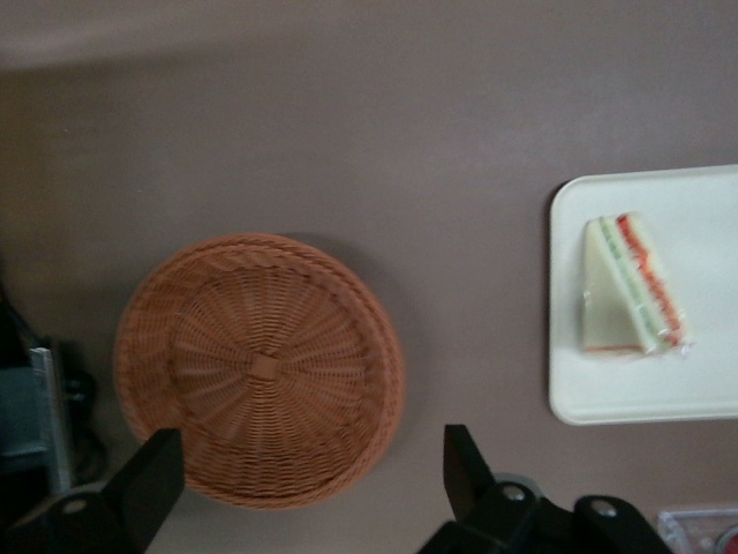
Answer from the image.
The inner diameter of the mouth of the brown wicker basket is 27.3 cm.
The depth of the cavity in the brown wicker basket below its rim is 4.5 cm.
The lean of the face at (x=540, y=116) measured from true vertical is 90 deg.
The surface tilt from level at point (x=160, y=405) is 58 deg.
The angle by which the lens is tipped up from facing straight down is 11 deg.
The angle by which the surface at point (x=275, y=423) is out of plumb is 88 deg.
